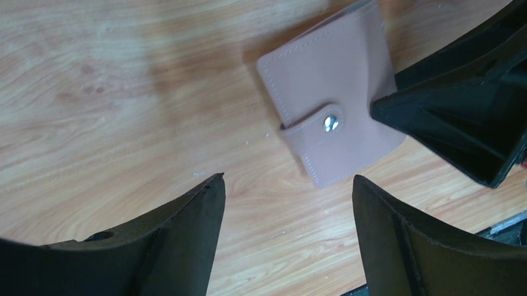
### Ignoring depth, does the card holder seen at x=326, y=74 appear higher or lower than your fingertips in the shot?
The card holder seen at x=326, y=74 is higher in the shot.

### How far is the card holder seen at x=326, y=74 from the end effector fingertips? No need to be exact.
Around 3in to the card holder seen at x=326, y=74.

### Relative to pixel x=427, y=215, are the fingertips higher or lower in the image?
In the image, the fingertips appear higher than pixel x=427, y=215.

